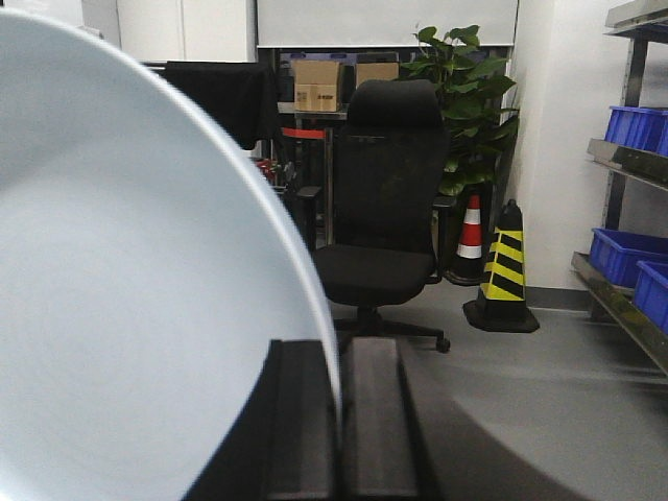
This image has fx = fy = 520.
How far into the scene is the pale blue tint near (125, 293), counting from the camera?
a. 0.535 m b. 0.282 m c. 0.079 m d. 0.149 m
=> d. 0.149 m
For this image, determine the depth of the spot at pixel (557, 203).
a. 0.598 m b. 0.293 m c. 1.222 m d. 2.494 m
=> d. 2.494 m
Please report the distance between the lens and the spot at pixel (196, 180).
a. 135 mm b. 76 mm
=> a. 135 mm
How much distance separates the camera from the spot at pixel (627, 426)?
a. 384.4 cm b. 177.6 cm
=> b. 177.6 cm
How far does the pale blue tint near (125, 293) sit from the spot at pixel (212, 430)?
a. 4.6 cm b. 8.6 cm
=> a. 4.6 cm
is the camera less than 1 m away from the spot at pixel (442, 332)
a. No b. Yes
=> a. No
